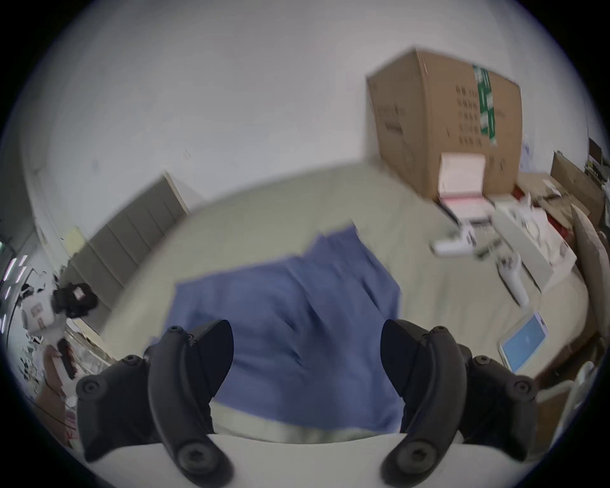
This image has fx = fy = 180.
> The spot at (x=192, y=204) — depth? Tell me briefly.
Looks like 1280 mm.
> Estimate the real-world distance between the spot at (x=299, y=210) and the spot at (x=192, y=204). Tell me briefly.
Close to 1106 mm.
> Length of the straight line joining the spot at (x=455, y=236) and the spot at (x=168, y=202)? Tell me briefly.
Estimated: 1628 mm.
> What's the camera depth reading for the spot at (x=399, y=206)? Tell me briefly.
Roughly 546 mm.
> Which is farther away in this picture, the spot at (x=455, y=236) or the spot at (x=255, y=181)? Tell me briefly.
Looks like the spot at (x=255, y=181).
